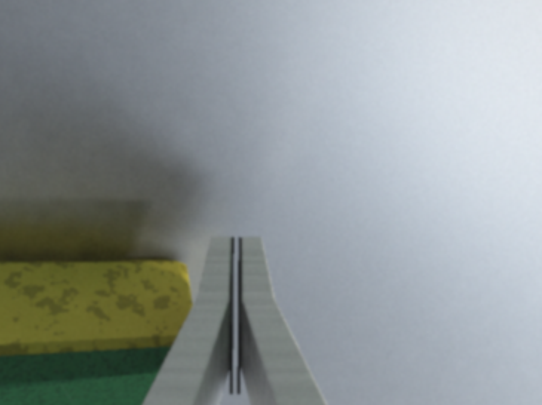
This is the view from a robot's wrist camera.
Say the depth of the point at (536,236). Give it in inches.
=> About 6.7 inches.
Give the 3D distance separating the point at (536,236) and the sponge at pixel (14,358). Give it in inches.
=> About 5.7 inches.
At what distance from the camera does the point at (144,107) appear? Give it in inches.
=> About 4.0 inches.
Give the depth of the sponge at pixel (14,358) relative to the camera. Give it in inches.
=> About 4.3 inches.
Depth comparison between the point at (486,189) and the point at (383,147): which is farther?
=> The point at (486,189).
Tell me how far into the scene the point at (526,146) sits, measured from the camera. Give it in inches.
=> About 5.4 inches.
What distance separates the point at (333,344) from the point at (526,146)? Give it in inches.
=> About 3.7 inches.
